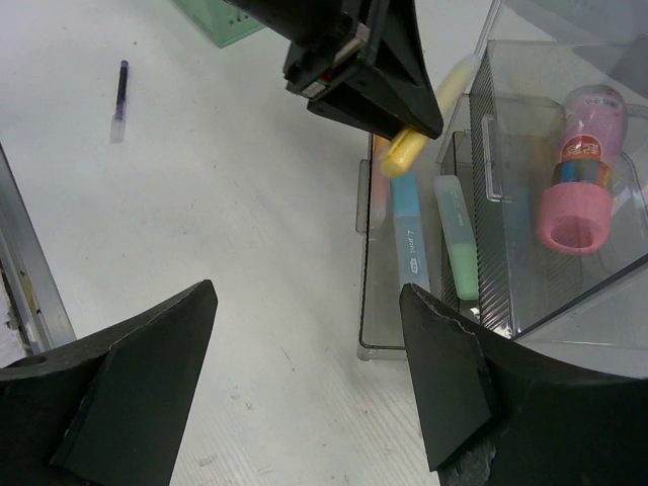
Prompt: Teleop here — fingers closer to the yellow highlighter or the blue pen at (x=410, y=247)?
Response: The yellow highlighter.

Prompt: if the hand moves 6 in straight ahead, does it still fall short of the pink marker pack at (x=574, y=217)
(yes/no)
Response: No.

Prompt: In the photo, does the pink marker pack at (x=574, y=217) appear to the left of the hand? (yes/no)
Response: No.

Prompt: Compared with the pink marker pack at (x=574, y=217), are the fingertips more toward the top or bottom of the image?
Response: Bottom.

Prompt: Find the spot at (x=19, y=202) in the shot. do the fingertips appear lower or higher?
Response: Lower.

